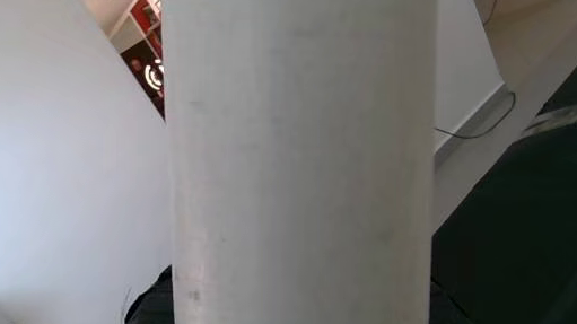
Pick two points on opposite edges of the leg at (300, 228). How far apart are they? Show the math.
True size ≈ 3.4 cm
Edges: (172, 228), (430, 228)
Size in the image = 430 − 172 = 258 px
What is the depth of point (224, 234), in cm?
5.5
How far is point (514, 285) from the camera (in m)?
0.373
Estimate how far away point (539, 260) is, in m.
0.379
